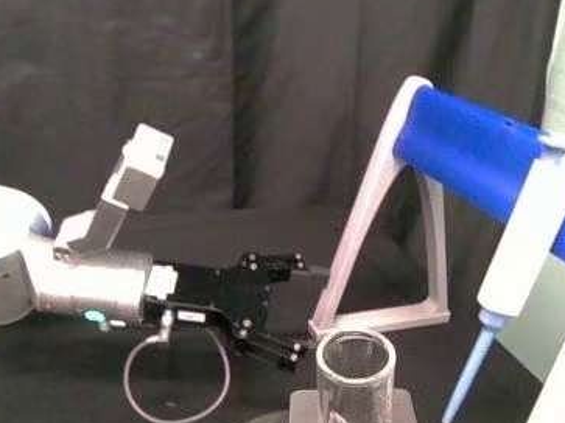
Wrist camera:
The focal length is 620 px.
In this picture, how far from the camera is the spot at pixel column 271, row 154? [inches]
Roughly 37.1 in.
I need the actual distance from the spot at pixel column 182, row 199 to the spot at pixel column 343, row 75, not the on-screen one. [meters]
About 0.305 m apart.
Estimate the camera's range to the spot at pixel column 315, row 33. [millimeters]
Depth: 873 mm.
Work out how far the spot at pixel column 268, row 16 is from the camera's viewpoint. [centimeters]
I'd estimate 84.8 cm.
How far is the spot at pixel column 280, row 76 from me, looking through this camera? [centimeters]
Its depth is about 89.0 cm.
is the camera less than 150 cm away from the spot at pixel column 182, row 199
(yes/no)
Yes.
